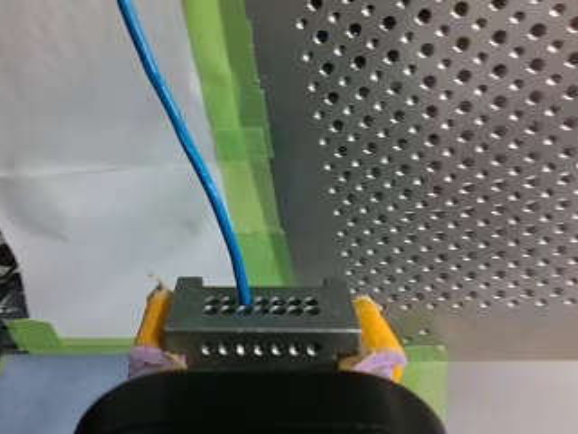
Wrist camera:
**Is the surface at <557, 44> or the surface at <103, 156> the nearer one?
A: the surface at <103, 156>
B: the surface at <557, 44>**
B

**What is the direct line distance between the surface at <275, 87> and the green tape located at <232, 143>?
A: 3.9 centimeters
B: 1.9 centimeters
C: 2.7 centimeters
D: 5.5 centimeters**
D

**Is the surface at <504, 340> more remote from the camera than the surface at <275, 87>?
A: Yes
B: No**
A

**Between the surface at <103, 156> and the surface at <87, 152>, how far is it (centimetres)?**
1.6 centimeters.

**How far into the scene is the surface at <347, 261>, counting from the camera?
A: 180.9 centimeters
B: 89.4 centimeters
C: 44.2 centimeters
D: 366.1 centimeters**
C

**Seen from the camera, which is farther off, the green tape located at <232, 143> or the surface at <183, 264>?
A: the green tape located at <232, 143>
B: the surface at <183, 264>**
B

